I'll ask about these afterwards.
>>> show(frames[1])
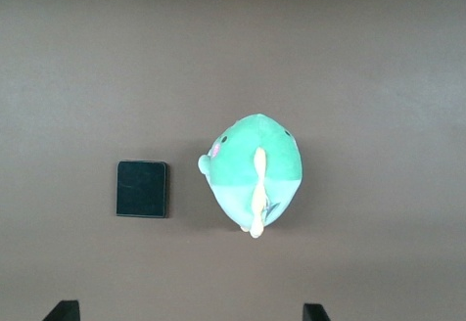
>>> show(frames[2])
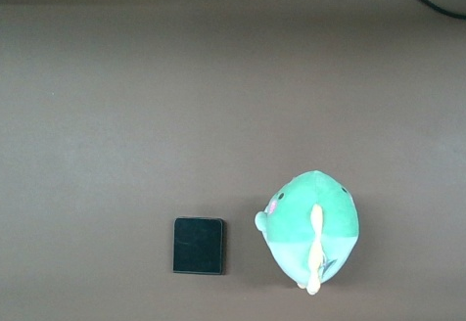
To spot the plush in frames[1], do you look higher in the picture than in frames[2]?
yes
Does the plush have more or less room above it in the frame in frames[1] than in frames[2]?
less
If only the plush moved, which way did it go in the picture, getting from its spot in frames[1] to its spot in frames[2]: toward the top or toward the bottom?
toward the bottom
